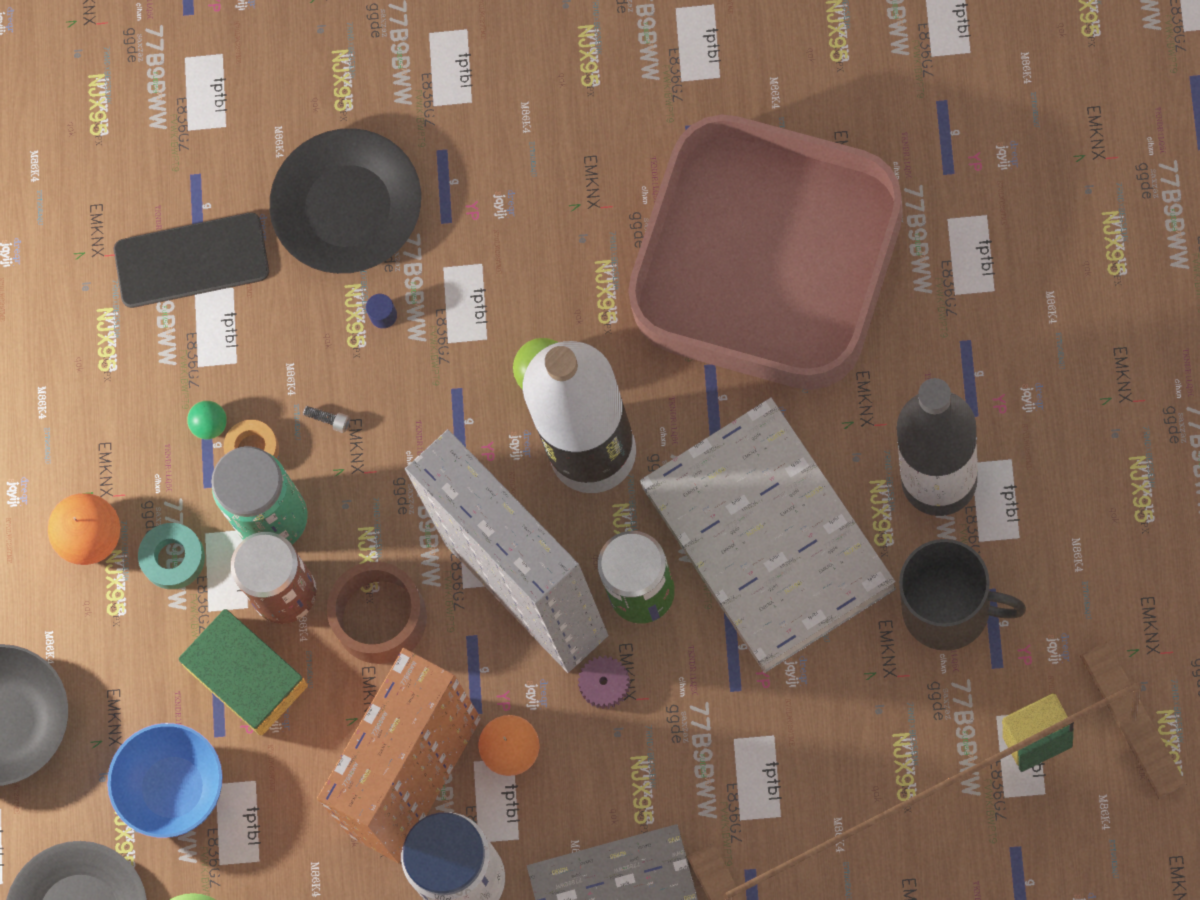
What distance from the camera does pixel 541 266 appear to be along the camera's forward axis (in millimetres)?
4104

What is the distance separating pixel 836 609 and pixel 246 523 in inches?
23.05

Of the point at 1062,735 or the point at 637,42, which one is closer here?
the point at 1062,735

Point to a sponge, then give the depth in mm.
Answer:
[1034, 724], 3809 mm

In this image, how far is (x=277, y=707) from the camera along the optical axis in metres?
3.972

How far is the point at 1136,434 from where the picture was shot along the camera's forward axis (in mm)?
3996

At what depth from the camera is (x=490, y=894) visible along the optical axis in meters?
3.876

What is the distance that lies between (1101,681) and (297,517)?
2.665 ft

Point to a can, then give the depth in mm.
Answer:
[273, 577], 3914 mm

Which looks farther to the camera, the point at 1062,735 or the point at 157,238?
the point at 157,238

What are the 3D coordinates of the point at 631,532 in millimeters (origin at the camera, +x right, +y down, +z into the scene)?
(31, 80, 3894)

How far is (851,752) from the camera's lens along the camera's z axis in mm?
3936

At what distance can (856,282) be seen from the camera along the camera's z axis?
159.99 inches

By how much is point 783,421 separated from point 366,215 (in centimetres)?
49.2

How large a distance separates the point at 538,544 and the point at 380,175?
588mm

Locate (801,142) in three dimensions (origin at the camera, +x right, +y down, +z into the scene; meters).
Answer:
(0.204, -0.312, 4.067)

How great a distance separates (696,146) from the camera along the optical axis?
4.116m

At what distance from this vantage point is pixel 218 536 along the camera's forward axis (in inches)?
159.79
